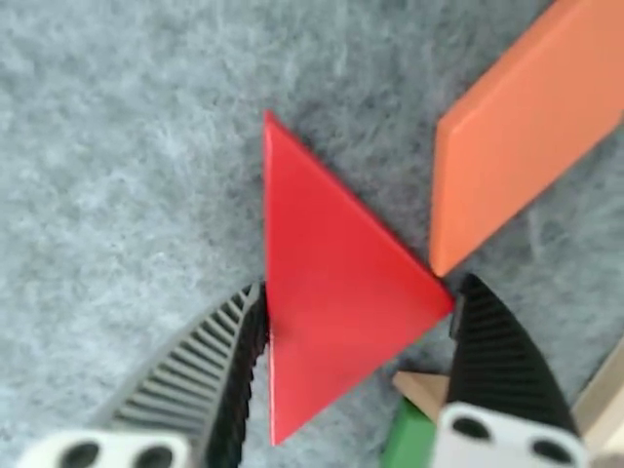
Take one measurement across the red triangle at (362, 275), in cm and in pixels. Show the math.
Actual size: about 4.4 cm
Endpoints: (267, 278), (430, 273)
Size in the image = sqrt((430 - 267)^2 + (278 - 273)^2) = 163 px
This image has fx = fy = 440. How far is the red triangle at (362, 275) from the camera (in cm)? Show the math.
Depth = focal length * actual size / size in the image = 440 * 4.4 / 163 = 11.9 cm
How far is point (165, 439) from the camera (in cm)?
7.2
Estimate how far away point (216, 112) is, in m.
0.10
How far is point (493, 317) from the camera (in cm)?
10.2
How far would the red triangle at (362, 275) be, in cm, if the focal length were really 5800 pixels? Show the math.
Depth = focal length * actual size / size in the image = 5800 * 4.4 / 163 = 156.6 cm
